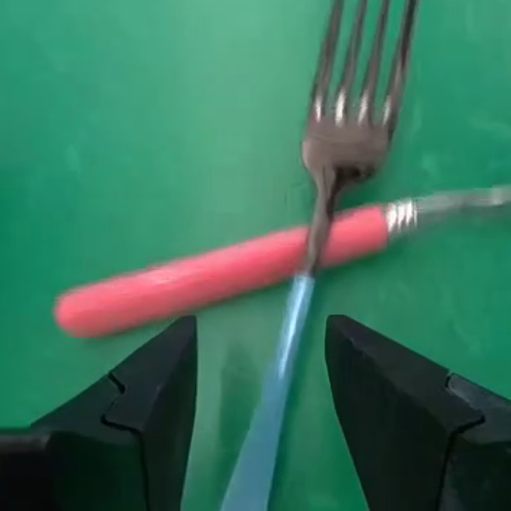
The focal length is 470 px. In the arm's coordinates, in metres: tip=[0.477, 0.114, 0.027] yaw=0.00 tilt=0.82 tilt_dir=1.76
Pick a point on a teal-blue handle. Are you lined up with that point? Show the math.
Teal-blue handle: pixel (274, 384)
Where the gripper would land, going straight down: (273, 361)
Offset right in the picture: about 0.000 m
Offset up in the picture: about -0.007 m
Picture right, in the arm's axes = (cos(yaw), sin(yaw)) = (cos(0.00), sin(0.00)) = (1.000, 0.000)
Picture up, in the arm's axes = (-sin(yaw), cos(yaw)) = (0.000, 1.000)
Move = offset right * picture right + offset up * picture up = 0.000 * (1.000, 0.000) + (-0.007) * (0.000, 1.000) = (0.000, -0.007) m
Target = tip + move = (0.477, 0.114) + (0.000, -0.007) = (0.477, 0.107) m
Length of the move = sqrt(0.000^2 + (-0.007)^2) = 0.007 m
Lined up (within 0.02 m)? 0.007 < 0.02, so yes
